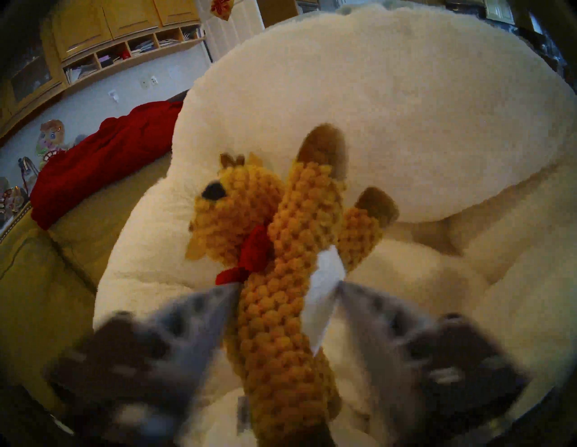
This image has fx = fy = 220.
| distance from the surface at column 394, row 347 to the surface at column 176, row 33 | 2.432 m. |
| 3D distance between the surface at column 433, row 205 and the surface at column 306, row 302 | 0.151 m. |
| measured depth of the surface at column 306, row 302 | 0.097 m. |
| the surface at column 256, row 141 z-depth | 0.199 m. |
| farther of the surface at column 176, row 33 and the surface at column 433, row 205 | The surface at column 176, row 33. |
| farther one between the surface at column 394, row 347 and the surface at column 443, row 167 | The surface at column 443, row 167. |
| the surface at column 339, row 252 depth (from camera) | 0.132 m. |
